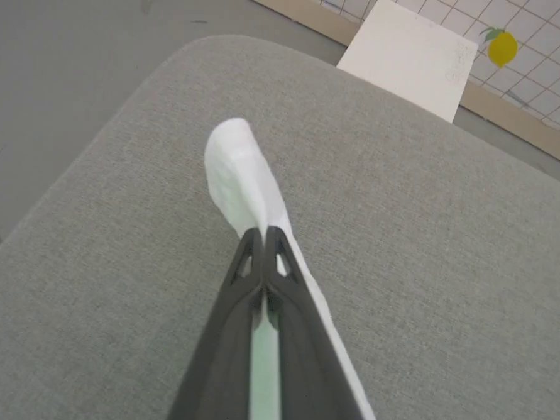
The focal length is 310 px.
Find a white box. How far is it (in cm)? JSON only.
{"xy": [408, 57], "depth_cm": 57.5}
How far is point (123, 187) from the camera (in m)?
0.220
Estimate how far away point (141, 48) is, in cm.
73.4
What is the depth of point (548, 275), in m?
0.207
